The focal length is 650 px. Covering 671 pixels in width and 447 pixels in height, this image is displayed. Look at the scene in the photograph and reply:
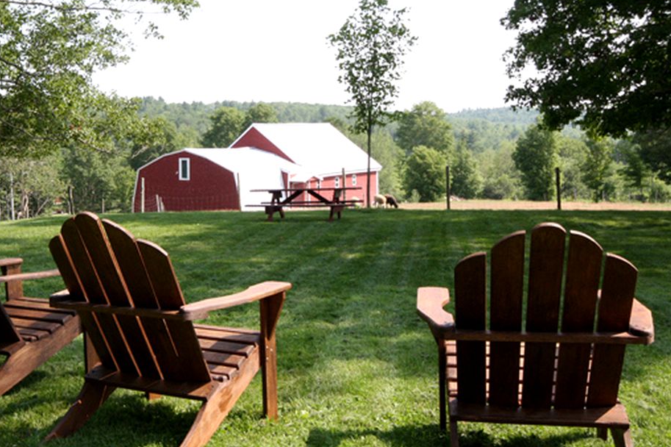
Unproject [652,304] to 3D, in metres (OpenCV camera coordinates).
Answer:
(3.09, 0.77, 6.85)

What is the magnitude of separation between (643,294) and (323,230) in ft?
22.0

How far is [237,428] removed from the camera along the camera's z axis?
3456 mm

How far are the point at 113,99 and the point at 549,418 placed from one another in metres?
18.2

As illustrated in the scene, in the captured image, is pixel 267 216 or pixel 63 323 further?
pixel 267 216

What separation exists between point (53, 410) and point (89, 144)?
1592cm

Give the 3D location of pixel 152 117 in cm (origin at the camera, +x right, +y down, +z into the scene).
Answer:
(-614, -353, 2103)

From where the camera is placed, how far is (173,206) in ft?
112

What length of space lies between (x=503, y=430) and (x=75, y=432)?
2.22m

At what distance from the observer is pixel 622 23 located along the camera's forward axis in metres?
14.7

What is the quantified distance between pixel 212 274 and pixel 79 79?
12.5 m

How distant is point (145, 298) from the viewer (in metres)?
2.94

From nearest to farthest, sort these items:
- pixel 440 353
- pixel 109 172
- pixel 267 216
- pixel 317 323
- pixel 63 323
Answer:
pixel 440 353 → pixel 63 323 → pixel 317 323 → pixel 267 216 → pixel 109 172

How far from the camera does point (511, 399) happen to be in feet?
9.88

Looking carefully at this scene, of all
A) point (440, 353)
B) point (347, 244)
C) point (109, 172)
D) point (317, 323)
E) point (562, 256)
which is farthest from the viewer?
point (109, 172)

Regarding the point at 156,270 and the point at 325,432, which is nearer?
the point at 156,270

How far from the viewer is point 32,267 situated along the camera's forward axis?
8.19 metres

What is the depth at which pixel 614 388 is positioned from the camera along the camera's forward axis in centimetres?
296

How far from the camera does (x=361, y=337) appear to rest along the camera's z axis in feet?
17.6

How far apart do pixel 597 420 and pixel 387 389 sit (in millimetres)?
1472

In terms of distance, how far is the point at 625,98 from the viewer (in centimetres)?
1469

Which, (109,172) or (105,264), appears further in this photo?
(109,172)

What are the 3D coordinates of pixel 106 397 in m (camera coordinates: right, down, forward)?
(-1.22, 0.92, 3.40)
